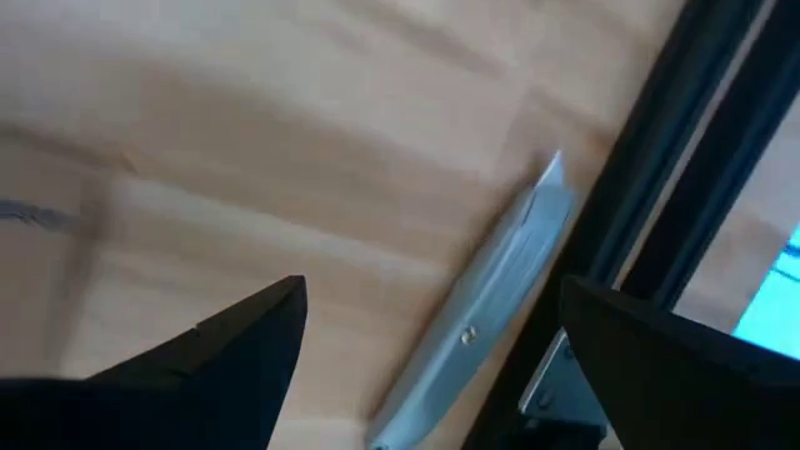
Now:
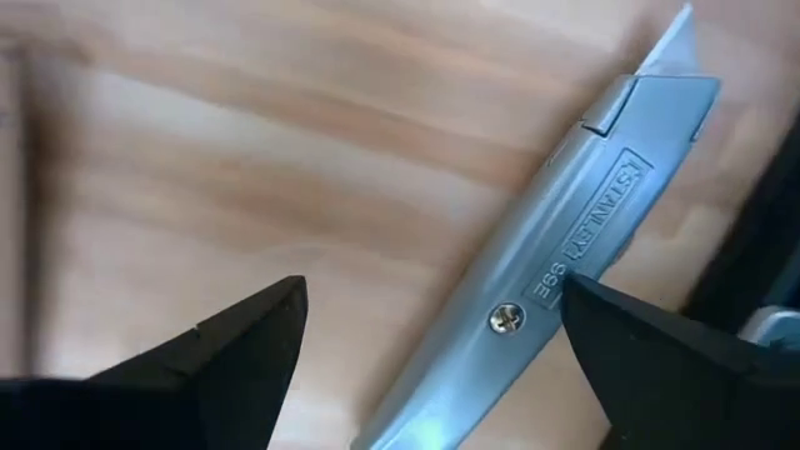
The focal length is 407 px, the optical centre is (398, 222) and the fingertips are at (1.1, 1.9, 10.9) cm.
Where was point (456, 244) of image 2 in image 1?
[422, 302]
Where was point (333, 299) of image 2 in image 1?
[332, 342]
